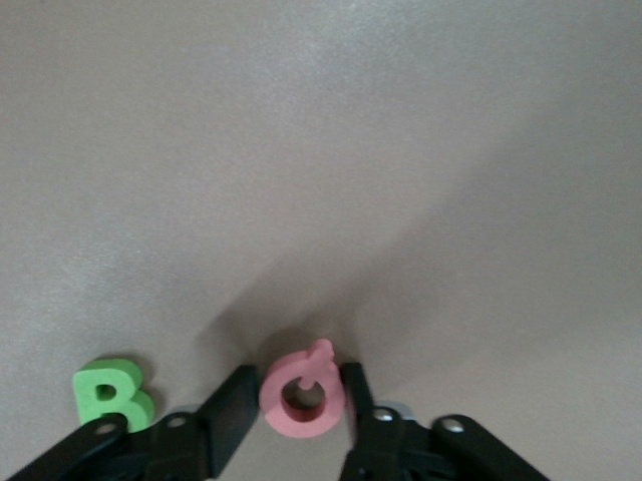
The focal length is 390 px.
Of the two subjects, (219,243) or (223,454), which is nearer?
(223,454)

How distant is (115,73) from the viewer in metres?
0.134

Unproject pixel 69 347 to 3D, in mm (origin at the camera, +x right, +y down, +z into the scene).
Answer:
(-99, 41, 149)

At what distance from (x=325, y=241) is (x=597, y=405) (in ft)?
0.449

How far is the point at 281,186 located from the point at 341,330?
6.0 cm

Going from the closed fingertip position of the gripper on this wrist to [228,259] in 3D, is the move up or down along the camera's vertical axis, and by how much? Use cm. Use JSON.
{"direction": "up", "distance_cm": 5.3}

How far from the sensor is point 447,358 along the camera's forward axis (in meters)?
0.157

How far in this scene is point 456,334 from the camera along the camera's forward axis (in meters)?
0.156

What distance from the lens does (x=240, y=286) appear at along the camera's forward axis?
0.487ft

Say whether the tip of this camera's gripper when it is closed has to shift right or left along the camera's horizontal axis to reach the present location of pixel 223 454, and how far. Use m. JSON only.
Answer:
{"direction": "left", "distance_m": 0.021}

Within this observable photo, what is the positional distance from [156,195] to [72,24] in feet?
0.207

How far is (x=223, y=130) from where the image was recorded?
0.456 feet

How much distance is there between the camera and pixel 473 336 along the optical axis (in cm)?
15.6

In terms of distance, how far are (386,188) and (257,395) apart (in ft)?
0.314

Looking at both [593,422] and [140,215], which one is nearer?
[140,215]

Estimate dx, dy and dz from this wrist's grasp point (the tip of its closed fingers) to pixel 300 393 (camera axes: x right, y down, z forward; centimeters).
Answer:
(0.2, 0.1, -0.7)

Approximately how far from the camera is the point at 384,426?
0.361 ft

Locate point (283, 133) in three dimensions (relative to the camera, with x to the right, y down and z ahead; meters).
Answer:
(-0.014, -0.039, 0.140)

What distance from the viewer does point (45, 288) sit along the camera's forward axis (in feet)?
0.475

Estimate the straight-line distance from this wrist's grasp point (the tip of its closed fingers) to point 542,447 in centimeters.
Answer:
11.0

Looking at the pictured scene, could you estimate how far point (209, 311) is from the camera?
0.149 meters

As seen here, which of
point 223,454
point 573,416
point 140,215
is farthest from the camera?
point 573,416

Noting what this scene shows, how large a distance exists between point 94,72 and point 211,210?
0.202 feet

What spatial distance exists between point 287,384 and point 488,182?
111 millimetres

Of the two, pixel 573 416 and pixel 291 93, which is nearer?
pixel 291 93

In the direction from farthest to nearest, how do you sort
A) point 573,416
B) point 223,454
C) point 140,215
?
point 573,416, point 140,215, point 223,454

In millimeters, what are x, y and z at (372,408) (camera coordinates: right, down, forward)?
(15, 52, 121)
